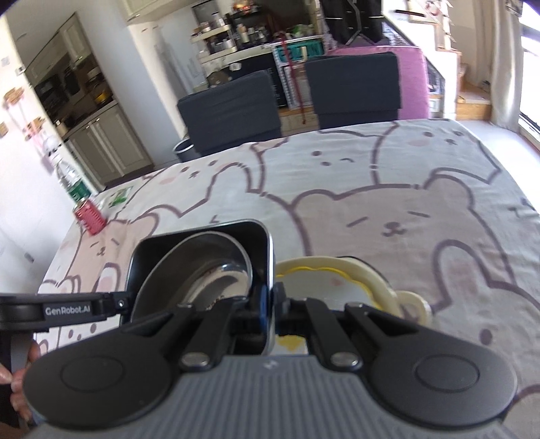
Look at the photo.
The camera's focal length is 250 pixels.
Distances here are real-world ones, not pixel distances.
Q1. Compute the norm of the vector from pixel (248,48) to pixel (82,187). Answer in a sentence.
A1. The segment joining pixel (248,48) and pixel (82,187) has a length of 66.9 inches.

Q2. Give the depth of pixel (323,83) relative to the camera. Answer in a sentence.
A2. From the viewpoint of this photo, pixel (323,83) is 33.9 inches away.

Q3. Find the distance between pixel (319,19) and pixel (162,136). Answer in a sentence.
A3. The segment joining pixel (319,19) and pixel (162,136) has a length of 67.6 inches.

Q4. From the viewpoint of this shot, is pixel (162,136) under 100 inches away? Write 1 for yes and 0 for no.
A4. 1

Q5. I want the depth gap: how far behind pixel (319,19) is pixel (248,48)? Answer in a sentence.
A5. Pixel (248,48) is more remote from the camera than pixel (319,19) by 10.4 inches.

